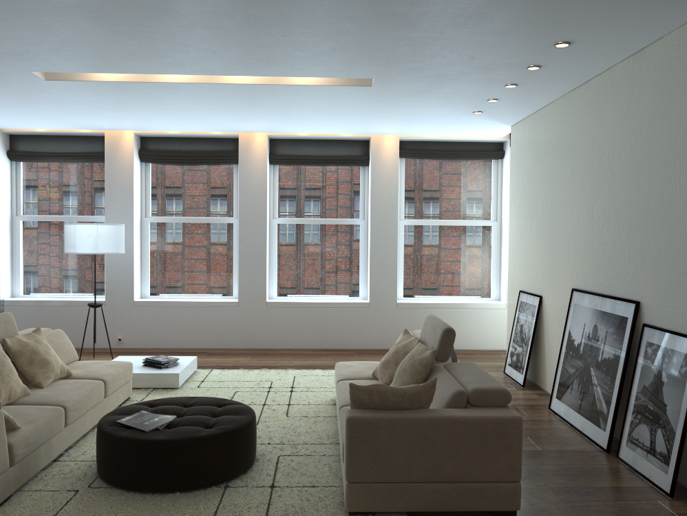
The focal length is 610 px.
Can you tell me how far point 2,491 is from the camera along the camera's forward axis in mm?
3490

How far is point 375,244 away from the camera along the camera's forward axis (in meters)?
8.60

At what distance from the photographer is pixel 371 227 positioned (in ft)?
28.2

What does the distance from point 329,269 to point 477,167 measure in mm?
2647

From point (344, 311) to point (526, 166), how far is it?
3183 mm

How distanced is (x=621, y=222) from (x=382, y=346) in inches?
176

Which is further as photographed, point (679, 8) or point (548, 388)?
point (548, 388)

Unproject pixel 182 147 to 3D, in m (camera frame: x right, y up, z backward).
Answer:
(-2.30, 1.58, -8.75)

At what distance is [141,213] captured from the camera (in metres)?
8.81

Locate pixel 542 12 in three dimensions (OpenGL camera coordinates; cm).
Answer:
(124, 153, -381)

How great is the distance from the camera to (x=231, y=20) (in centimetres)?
400

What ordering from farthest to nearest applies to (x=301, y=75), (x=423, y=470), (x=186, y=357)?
(x=186, y=357) → (x=301, y=75) → (x=423, y=470)

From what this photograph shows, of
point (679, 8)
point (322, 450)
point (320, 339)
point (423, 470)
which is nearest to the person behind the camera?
point (423, 470)

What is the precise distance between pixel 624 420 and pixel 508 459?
4.89ft

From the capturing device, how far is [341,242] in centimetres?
893

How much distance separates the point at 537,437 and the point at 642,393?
96 centimetres

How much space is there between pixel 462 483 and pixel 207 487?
158 centimetres

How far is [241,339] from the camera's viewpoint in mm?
8588

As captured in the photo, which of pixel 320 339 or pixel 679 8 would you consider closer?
pixel 679 8

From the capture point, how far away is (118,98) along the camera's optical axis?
629 centimetres

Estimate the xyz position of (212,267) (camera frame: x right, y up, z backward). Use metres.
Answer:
(-1.91, -0.14, -8.87)

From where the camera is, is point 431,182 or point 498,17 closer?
point 498,17

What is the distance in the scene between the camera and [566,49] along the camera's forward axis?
455cm
